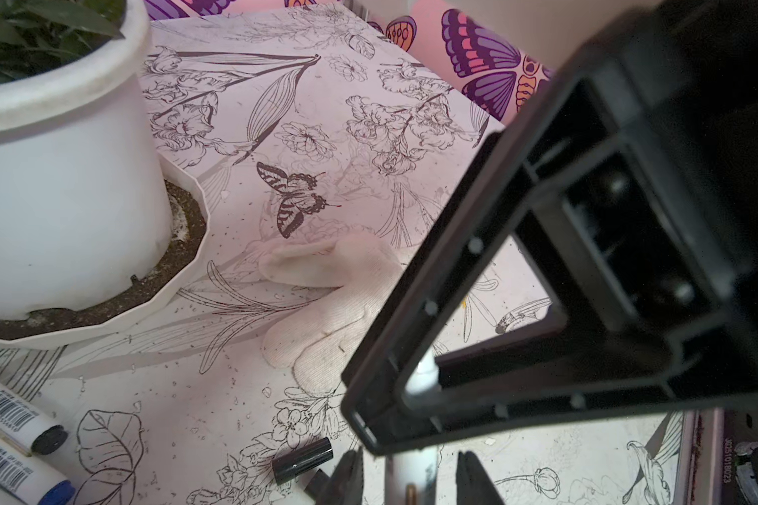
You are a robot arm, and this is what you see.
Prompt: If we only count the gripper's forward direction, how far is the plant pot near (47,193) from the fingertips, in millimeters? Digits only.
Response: 92

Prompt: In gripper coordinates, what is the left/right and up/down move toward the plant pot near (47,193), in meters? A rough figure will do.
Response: 0.16 left, 0.05 up

